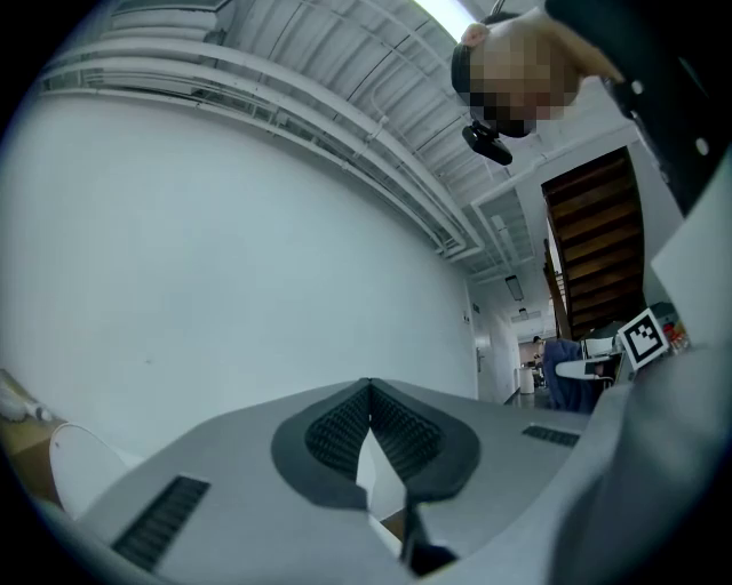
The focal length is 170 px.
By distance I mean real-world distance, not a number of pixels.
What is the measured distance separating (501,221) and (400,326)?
5.209ft

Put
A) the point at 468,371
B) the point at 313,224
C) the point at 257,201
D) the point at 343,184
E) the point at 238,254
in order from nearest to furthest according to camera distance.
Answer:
1. the point at 238,254
2. the point at 257,201
3. the point at 313,224
4. the point at 343,184
5. the point at 468,371

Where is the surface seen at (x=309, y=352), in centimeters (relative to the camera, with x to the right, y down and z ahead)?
(-25.2, 27.1, 74.8)

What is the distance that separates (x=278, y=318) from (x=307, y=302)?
0.159 metres

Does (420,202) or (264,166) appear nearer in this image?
(264,166)

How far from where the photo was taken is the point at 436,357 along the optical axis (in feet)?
4.480

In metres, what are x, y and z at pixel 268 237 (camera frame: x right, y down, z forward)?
(-0.480, -0.283, 0.776)

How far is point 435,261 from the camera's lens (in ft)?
6.157

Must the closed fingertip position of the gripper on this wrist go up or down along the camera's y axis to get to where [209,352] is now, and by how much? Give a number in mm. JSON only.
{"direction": "down", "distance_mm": 168}

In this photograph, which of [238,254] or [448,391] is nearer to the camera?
[238,254]

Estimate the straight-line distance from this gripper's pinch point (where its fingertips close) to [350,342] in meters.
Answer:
0.820

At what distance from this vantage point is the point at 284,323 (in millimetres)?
718

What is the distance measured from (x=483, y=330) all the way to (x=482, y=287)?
103.0cm

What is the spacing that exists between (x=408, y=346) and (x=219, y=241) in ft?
4.174

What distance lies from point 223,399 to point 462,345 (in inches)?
82.37

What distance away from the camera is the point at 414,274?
149.7 cm

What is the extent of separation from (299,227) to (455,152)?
1.511 m

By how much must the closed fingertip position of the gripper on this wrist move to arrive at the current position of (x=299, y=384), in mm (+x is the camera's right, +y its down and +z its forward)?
(-291, 342, 563)

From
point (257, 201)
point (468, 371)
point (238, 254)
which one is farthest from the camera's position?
point (468, 371)

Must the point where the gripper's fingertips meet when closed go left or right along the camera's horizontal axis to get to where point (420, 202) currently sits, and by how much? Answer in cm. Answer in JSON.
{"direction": "right", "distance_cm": 48.6}

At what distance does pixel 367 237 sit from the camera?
1.246 meters

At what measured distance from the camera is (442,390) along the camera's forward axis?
129.7cm

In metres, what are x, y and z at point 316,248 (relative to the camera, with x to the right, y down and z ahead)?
(-0.271, -0.254, 0.936)

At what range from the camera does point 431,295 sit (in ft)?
5.240

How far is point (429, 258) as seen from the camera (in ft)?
5.880

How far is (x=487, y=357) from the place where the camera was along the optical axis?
225.9 cm
